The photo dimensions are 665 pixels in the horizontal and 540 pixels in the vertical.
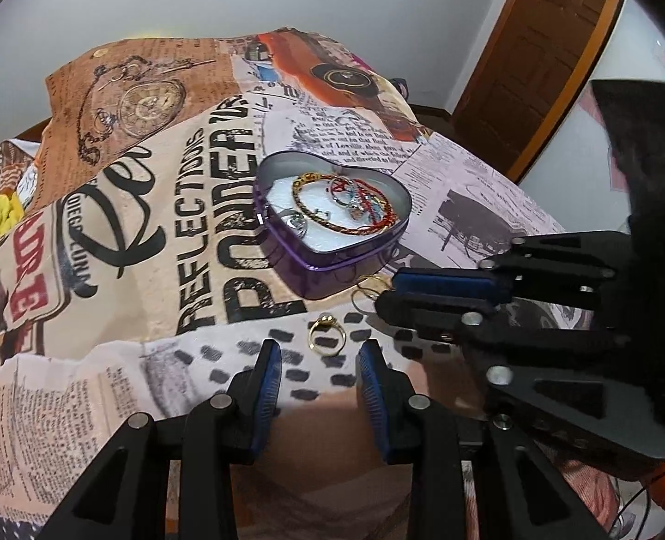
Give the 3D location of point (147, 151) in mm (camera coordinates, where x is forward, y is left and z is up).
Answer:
(227, 189, 124)

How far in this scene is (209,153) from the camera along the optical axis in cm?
20.4

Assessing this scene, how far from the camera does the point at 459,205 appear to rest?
9.34 inches

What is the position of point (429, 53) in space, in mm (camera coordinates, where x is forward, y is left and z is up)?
(1384, -649, 1430)

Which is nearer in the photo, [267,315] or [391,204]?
[267,315]

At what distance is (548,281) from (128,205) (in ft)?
0.925

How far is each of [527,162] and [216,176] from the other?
49.17 inches

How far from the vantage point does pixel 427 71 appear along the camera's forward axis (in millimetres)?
1534

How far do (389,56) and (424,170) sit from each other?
1.641 metres

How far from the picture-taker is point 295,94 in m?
0.362

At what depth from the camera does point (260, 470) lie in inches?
3.28

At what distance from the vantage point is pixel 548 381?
2.45 inches

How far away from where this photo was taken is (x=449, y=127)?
1.846 metres

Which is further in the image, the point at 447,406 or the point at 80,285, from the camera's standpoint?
the point at 80,285

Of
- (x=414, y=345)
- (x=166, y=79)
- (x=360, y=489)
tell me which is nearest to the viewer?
(x=360, y=489)

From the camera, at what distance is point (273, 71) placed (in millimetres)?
474

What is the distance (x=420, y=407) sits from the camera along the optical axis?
7.3 centimetres

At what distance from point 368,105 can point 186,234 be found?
0.508 m

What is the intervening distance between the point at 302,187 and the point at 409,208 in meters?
0.069

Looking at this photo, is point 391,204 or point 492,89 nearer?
point 391,204

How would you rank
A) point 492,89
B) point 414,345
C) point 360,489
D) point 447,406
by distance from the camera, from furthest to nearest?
point 492,89 → point 414,345 → point 447,406 → point 360,489

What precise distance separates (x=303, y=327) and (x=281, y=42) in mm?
738

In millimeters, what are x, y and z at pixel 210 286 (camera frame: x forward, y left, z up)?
(137, 63, -8)
